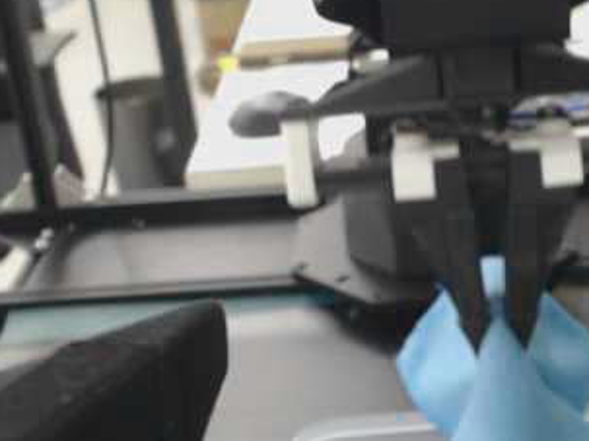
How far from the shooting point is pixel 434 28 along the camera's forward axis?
16.88 inches

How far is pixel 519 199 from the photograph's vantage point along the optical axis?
0.454 m

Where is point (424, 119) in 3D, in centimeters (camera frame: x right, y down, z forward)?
(4.8, -3.7, 46.6)

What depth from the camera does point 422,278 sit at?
77.8cm

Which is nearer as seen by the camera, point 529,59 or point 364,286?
point 529,59

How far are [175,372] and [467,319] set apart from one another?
0.337 m

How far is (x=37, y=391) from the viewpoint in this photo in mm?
112

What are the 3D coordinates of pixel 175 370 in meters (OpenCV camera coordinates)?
(-0.013, 0.016, 0.135)

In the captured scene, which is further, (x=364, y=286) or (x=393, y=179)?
(x=364, y=286)

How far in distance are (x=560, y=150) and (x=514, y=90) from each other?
3.4 centimetres

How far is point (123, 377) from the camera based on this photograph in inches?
4.64

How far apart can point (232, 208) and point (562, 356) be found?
1.650 ft

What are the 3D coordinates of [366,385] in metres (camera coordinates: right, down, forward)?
(0.040, 0.093, 0.708)

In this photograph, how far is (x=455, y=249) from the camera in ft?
1.499

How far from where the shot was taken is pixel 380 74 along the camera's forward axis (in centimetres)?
45.9

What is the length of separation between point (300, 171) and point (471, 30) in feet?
0.295

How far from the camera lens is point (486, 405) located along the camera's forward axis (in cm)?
41.0

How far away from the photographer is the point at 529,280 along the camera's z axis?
451mm

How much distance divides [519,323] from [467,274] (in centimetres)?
2.6

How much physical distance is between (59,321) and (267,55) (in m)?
0.665
